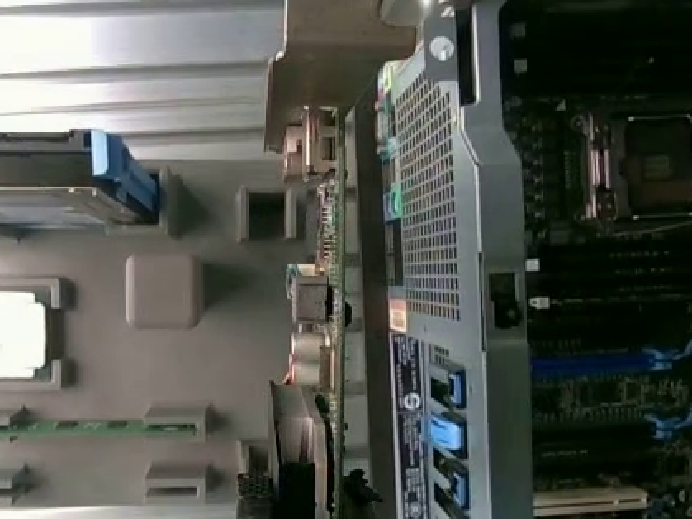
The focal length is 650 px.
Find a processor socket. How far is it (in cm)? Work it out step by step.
Location: (656, 157)
Edges: (649, 102), (659, 218)
Apparent size = √((659 - 649)² + (218 - 102)²) = 116 px
True size ≈ 6.9 cm
Distance from the camera = focal length × true size / apparent size = 650 × 6.9 / 116 = 38.7 cm
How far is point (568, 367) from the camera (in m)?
0.387
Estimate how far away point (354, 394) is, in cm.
40.0
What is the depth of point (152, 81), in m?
0.394
